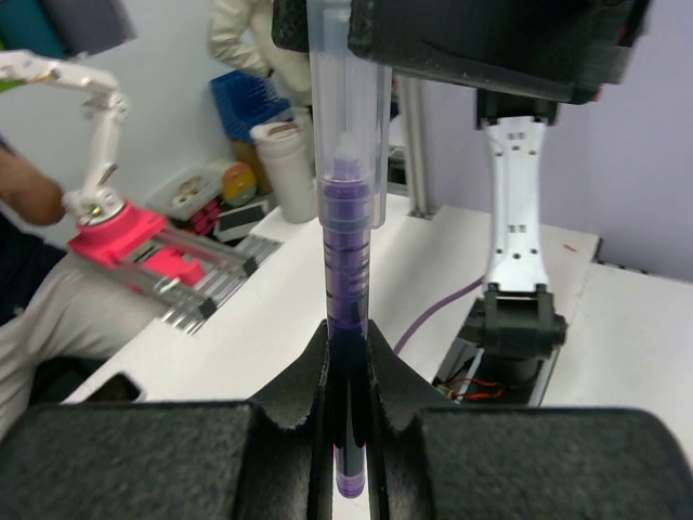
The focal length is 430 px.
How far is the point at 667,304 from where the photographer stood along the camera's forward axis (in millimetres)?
570

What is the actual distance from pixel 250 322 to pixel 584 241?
54.6 centimetres

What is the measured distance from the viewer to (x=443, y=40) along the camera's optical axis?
6.8cm

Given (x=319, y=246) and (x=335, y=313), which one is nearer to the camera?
(x=335, y=313)

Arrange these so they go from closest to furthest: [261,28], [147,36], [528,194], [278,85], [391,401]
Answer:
[391,401], [528,194], [261,28], [147,36], [278,85]

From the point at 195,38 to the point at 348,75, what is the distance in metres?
2.474

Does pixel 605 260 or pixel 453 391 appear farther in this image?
pixel 605 260

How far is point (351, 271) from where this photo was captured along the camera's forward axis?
9.3 centimetres

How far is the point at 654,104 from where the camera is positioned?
517 mm

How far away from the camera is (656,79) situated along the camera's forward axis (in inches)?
19.65

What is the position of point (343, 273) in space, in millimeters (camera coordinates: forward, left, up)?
(93, 2, -2)

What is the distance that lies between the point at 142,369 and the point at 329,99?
0.684 metres

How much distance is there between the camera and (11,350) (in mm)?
772

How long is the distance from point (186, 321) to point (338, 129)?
2.308ft

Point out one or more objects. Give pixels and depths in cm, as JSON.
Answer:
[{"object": "pen", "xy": [344, 260], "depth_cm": 9.2}]

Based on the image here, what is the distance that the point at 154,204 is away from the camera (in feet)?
7.121

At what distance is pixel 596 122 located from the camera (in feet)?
1.854

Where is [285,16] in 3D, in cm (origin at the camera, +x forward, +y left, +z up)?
(7.3, 1.2, 4.3)
